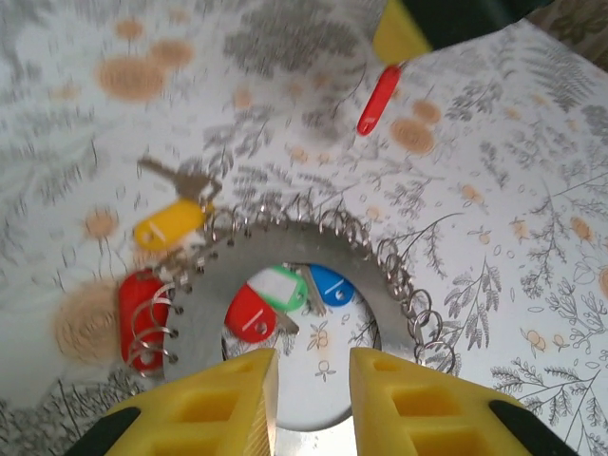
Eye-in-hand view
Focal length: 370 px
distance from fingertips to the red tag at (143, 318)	0.12 m
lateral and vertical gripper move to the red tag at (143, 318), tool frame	left: 0.08 m; down: 0.04 m
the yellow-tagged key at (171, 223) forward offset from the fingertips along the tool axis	0.12 m
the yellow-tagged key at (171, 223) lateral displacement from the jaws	left: 0.08 m
